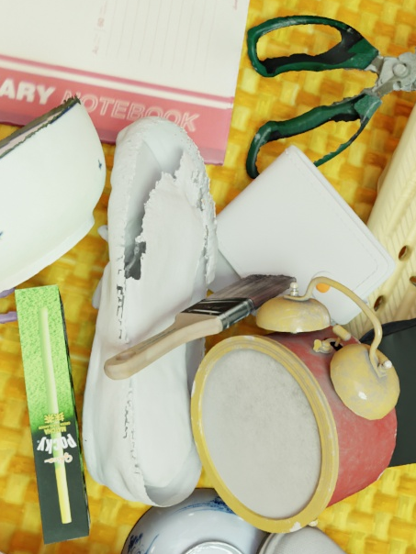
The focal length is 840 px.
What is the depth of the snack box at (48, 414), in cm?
52.8
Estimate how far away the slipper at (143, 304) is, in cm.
54.7
